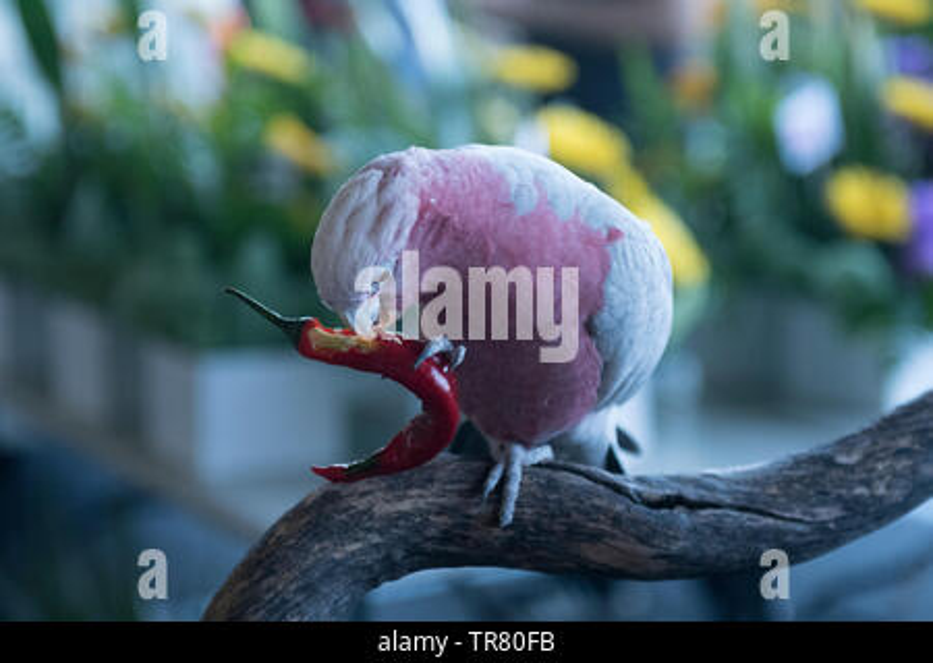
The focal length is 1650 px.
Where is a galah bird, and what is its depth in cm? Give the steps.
Pixel: (511, 237)
Opposite edges: (370, 162), (627, 398)
Size in pixels = √((627 − 370)² + (398 − 162)²) = 349 px
True size ≈ 12.2 cm
Distance from the camera = focal length × true size ÷ size in pixels = 1650 × 12.2 ÷ 349 = 57.7 cm
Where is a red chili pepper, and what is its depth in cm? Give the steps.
Pixel: (390, 367)
Opposite edges: (227, 289), (442, 448)
Size in pixels = √((442 − 227)² + (448 − 289)²) = 267 px
True size ≈ 9.2 cm
Distance from the camera = focal length × true size ÷ size in pixels = 1650 × 9.2 ÷ 267 = 56.9 cm
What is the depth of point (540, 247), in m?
0.569
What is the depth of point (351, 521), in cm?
60.4
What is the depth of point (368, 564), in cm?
61.0
